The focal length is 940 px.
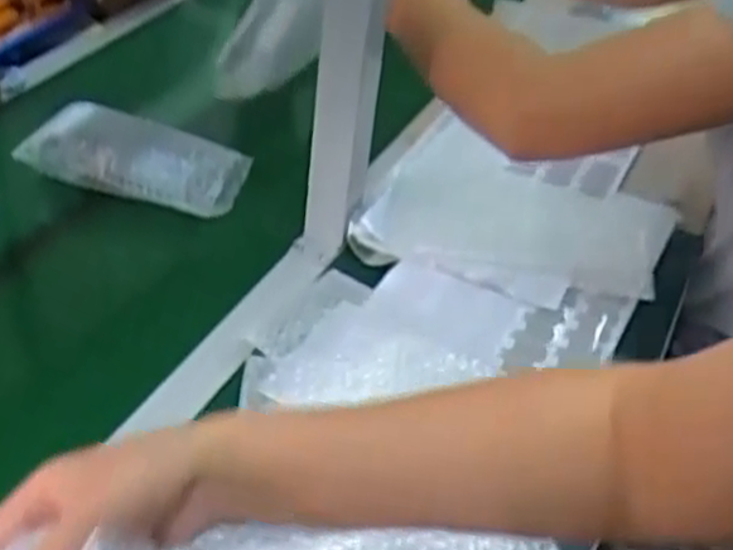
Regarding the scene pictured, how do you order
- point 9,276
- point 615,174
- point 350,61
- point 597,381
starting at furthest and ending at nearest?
point 9,276 → point 615,174 → point 350,61 → point 597,381

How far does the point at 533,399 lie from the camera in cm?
39.8

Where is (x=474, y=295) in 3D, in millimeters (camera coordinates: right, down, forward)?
(93, 18, 814)

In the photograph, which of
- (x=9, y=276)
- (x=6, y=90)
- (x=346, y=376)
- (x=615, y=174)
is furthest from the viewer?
(x=9, y=276)

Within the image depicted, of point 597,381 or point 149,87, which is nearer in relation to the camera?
point 597,381

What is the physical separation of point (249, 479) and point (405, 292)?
1.342ft

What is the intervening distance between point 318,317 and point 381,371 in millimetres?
73

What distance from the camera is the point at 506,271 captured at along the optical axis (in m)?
0.832

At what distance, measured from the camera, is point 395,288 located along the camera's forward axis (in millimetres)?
802

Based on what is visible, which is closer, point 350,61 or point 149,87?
point 350,61

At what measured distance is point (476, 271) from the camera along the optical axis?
32.64 inches

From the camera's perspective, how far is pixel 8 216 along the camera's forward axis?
3.900 feet

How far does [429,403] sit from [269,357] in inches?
12.78

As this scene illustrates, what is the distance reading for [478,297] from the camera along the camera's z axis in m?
0.812

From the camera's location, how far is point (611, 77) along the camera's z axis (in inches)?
27.51

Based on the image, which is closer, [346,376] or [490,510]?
[490,510]

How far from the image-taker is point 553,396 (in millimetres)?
394

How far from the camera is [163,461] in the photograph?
1.301 ft

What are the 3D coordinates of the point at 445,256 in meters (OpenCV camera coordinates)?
(0.070, -0.016, 0.831)

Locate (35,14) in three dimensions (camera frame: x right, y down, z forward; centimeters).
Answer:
(-43.2, -34.1, 120.3)

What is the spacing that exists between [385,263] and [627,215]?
29.7 centimetres

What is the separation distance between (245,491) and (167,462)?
3.7cm

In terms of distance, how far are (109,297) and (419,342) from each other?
710mm
